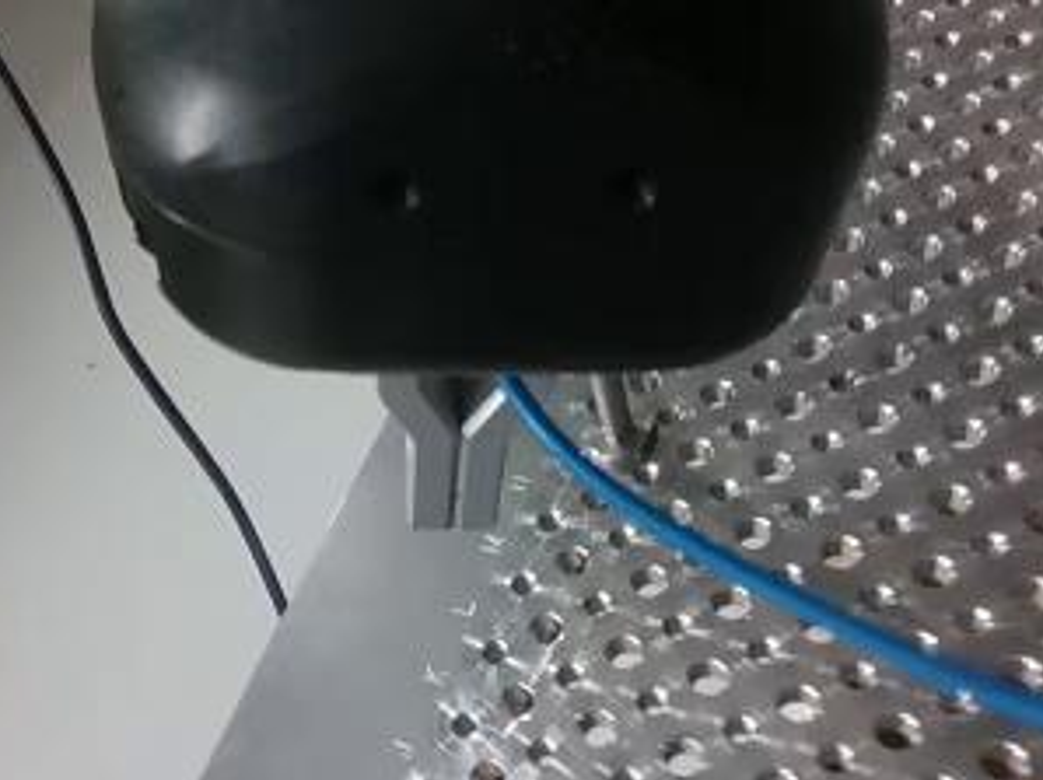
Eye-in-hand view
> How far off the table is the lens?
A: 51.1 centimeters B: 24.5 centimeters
B: 24.5 centimeters
